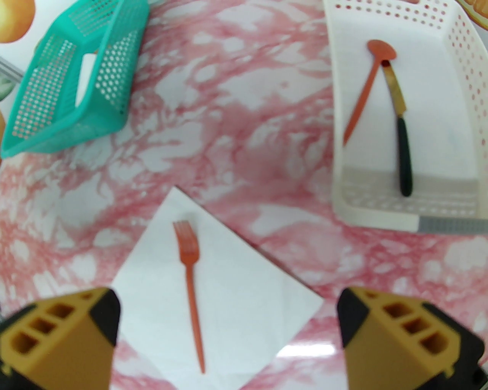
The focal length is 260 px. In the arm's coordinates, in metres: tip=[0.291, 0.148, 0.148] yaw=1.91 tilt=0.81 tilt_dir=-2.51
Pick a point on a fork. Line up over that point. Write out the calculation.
Fork: at (185, 234)
Spot straight below the gripper: (277, 278)
Gap right in the image ≈ -0.093 m
Gap up in the image ≈ 0.045 m
Image right, in the arm's axes = (cos(yaw), sin(yaw)) = (cos(1.91), sin(1.91)) = (-0.333, 0.943)
Image up, in the arm's axes = (-sin(yaw), cos(yaw)) = (-0.943, -0.333)
Move = gap right · image right + gap up · image up = -0.093 · (-0.333, 0.943) + 0.045 · (-0.943, -0.333) = (-0.011, -0.103) m
New position = tip + move = (0.291, 0.148) + (-0.011, -0.103) = (0.280, 0.045) m
Distance to move = √((-0.011)² + (-0.103)²) = 0.104 m
Lined up before the move (within 0.02 m)? 0.104 ≥ 0.02, so no
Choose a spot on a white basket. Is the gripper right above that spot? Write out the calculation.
White basket: at (441, 137)
Spot straight below the gripper: (277, 278)
Gap right in the image ≈ 0.201 m
Gap up in the image ≈ 0.126 m
Image right, in the arm's axes = (cos(yaw), sin(yaw)) = (cos(1.91), sin(1.91)) = (-0.333, 0.943)
Image up, in the arm's axes = (-sin(yaw), cos(yaw)) = (-0.943, -0.333)
Move = gap right · image right + gap up · image up = 0.201 · (-0.333, 0.943) + 0.126 · (-0.943, -0.333) = (-0.186, 0.148) m
New position = tip + move = (0.291, 0.148) + (-0.186, 0.148) = (0.105, 0.296) m
Distance to move = √((-0.186)² + 0.148²) = 0.238 m
Lined up (within 0.02 m)? 0.238 ≥ 0.02, so no
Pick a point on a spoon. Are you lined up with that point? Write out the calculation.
Spoon: at (380, 49)
Spot straight below the gripper: (277, 278)
Gap right in the image ≈ 0.153 m
Gap up in the image ≈ 0.245 m
Image right, in the arm's axes = (cos(yaw), sin(yaw)) = (cos(1.91), sin(1.91)) = (-0.333, 0.943)
Image up, in the arm's axes = (-sin(yaw), cos(yaw)) = (-0.943, -0.333)
Move = gap right · image right + gap up · image up = 0.153 · (-0.333, 0.943) + 0.245 · (-0.943, -0.333) = (-0.282, 0.063) m
New position = tip + move = (0.291, 0.148) + (-0.282, 0.063) = (0.009, 0.211) m
Distance to move = √((-0.282)² + 0.063²) = 0.289 m
Lined up (within 0.02 m)? 0.289 ≥ 0.02, so no
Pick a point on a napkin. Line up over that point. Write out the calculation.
Napkin: at (253, 307)
Spot straight below the gripper: (277, 278)
Gap right in the image ≈ -0.023 m
Gap up in the image ≈ -0.030 m
Image right, in the arm's axes = (cos(yaw), sin(yaw)) = (cos(1.91), sin(1.91)) = (-0.333, 0.943)
Image up, in the arm's axes = (-sin(yaw), cos(yaw)) = (-0.943, -0.333)
Move = gap right · image right + gap up · image up = -0.023 · (-0.333, 0.943) + (-0.030) · (-0.943, -0.333) = (0.036, -0.012) m
New position = tip + move = (0.291, 0.148) + (0.036, -0.012) = (0.327, 0.136) m
Distance to move = √(0.036² + (-0.012)²) = 0.038 m
Lined up before the move (within 0.02 m)? 0.038 ≥ 0.02, so no
